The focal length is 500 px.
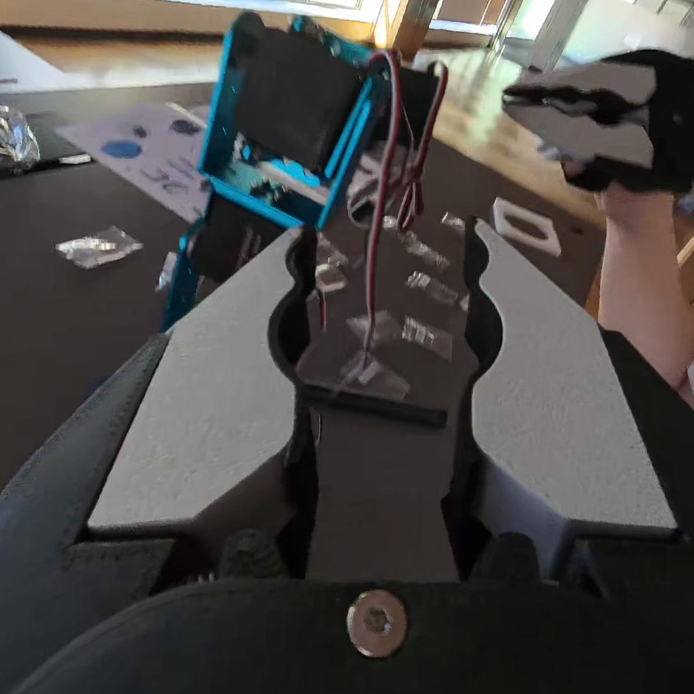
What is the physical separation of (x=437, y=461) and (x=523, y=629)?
0.40m

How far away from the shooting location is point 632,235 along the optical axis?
1.258 ft

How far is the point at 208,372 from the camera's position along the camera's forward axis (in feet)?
0.29

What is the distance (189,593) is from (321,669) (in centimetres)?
1.6

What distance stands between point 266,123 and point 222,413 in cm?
13.4

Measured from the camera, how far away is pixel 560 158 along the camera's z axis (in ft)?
1.02

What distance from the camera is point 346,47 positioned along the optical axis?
17.8 cm

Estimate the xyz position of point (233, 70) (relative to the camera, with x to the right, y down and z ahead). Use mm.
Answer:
(-41, -103, 178)

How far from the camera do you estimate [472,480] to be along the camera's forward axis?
7.5 cm

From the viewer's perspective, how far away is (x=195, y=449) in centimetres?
7.8

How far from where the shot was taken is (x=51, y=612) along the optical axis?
0.06m

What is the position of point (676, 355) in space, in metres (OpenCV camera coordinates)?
(0.297, 0.005, 0.430)

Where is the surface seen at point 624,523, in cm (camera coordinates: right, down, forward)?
(3.5, 2.1, 6.3)

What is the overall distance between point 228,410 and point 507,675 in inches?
1.98

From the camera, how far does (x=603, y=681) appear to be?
4.9cm

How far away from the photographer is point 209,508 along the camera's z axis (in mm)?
70
